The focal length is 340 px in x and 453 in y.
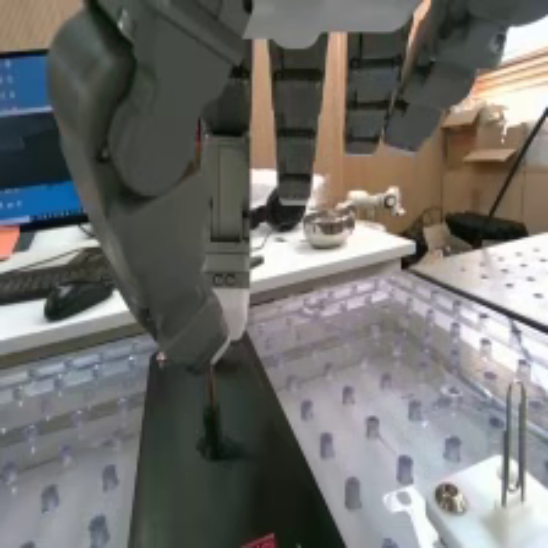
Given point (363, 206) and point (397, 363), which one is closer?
point (397, 363)

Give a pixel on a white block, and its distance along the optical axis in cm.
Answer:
(485, 505), 11.4 cm

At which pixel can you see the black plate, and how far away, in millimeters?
(184, 490), 131 millimeters

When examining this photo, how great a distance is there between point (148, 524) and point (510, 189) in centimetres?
302.8

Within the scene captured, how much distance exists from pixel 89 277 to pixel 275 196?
471 millimetres

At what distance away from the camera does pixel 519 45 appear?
2546 mm

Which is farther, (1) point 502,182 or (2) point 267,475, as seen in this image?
(1) point 502,182

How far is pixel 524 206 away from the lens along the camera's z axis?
2.470m

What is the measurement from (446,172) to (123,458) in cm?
338.2

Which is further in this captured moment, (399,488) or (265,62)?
(265,62)

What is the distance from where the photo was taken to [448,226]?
2377mm

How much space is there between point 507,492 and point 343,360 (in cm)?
11.5

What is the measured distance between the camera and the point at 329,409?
18.1cm

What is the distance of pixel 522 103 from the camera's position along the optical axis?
251.7 centimetres

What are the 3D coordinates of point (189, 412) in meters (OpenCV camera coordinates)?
(-0.046, 0.054, 0.173)

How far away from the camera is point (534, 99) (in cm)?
242.7

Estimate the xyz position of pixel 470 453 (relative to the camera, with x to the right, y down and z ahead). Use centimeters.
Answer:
(8.5, 6.0, 14.6)

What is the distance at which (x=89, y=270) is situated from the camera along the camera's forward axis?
72.7 cm

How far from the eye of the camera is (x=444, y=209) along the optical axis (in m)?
3.108
